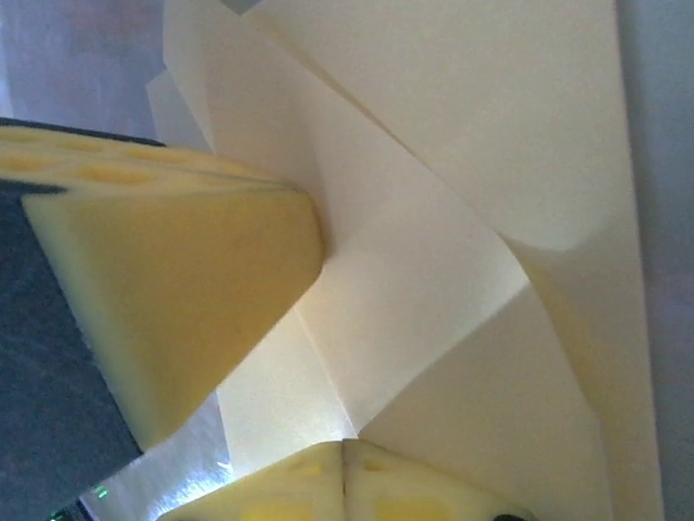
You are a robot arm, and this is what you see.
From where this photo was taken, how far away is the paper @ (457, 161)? Depth: 62 mm.
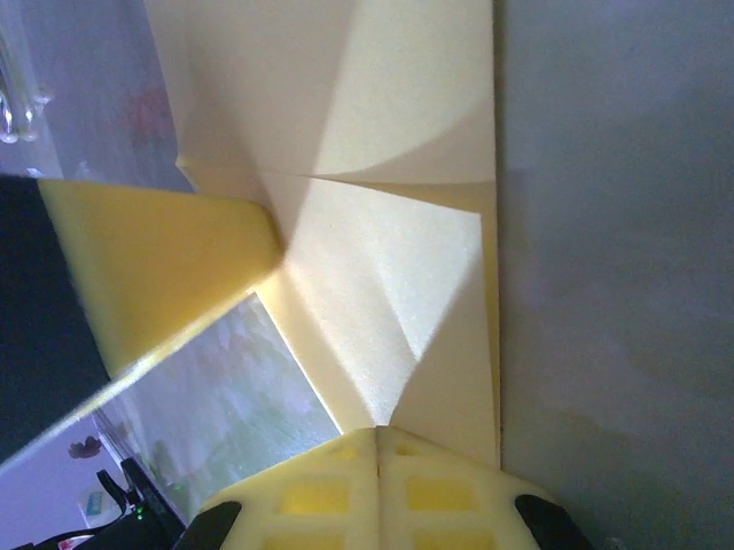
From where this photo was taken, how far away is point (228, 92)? Depth: 96 mm.
